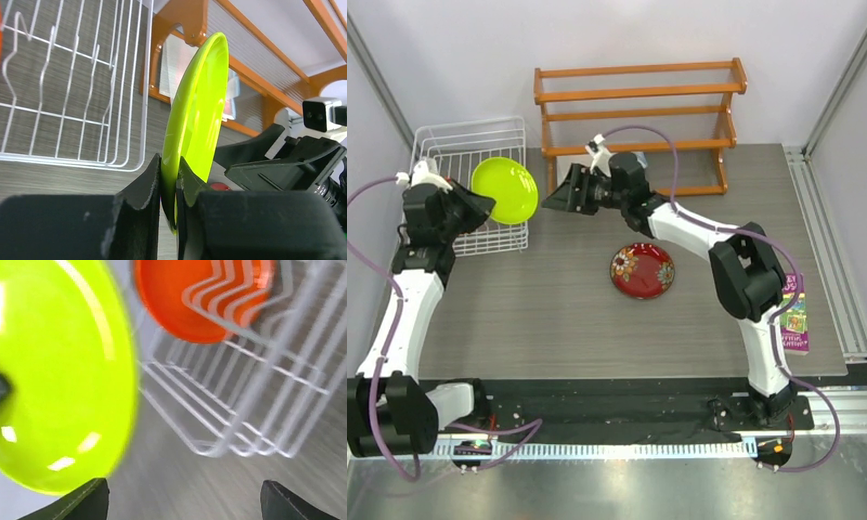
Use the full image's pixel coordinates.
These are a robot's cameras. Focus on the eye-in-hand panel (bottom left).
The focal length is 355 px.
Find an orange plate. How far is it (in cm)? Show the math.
Location: (198, 276)
Endpoints: (135, 285), (270, 285)
Apparent span = 270 - 135 = 135 px
Actual span ≈ 14.6 cm
Depth = focal length × actual span / apparent span = 355 × 14.6 / 135 = 38.4 cm
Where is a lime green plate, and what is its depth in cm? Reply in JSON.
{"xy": [27, 354], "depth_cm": 19.2}
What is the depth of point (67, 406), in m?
0.190
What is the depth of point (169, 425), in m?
0.505
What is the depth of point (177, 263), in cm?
36.5
